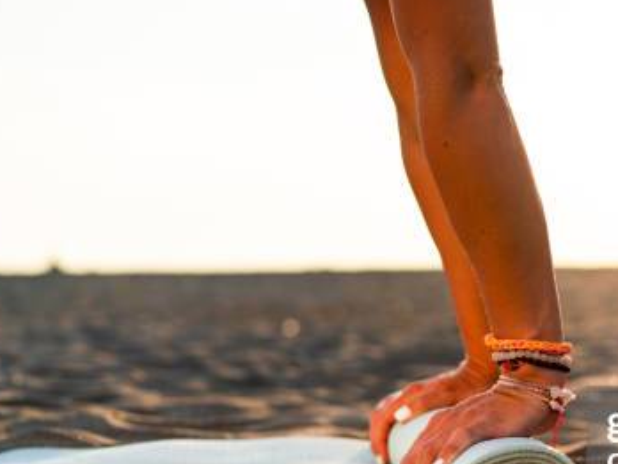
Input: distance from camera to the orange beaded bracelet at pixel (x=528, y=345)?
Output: About 1153 mm.
